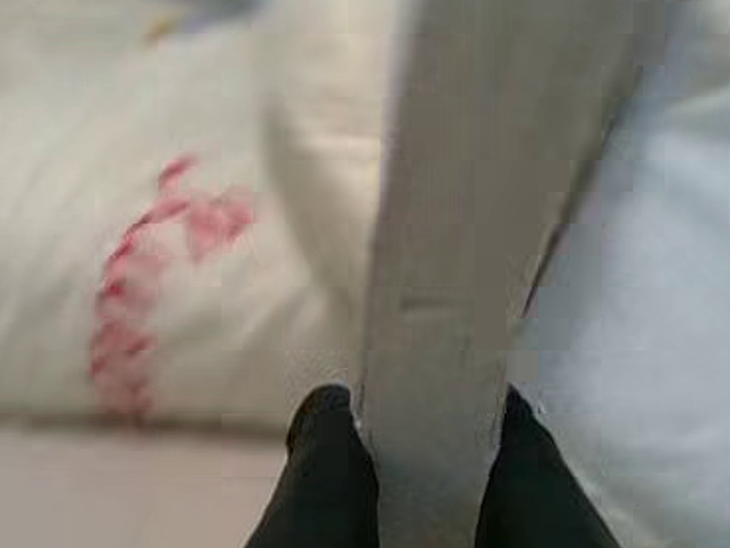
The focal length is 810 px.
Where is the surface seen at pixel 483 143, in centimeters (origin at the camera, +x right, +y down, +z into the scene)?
(1.0, -1.1, 7.0)

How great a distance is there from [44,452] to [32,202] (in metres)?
0.10

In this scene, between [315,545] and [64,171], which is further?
[64,171]

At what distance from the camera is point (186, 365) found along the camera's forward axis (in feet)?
0.96

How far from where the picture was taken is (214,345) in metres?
0.29

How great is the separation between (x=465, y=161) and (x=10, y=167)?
0.28 metres

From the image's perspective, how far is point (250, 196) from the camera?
0.29 meters

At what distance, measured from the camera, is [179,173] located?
302 mm

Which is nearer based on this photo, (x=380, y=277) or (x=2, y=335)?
(x=380, y=277)

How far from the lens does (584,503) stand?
0.07 m

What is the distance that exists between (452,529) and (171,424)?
0.818 ft

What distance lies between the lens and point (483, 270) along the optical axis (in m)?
0.07

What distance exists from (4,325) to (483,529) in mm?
275

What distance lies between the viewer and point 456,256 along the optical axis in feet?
0.24

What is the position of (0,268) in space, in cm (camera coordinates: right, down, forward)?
(-13.5, -0.2, 29.9)

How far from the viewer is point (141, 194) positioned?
0.30 m
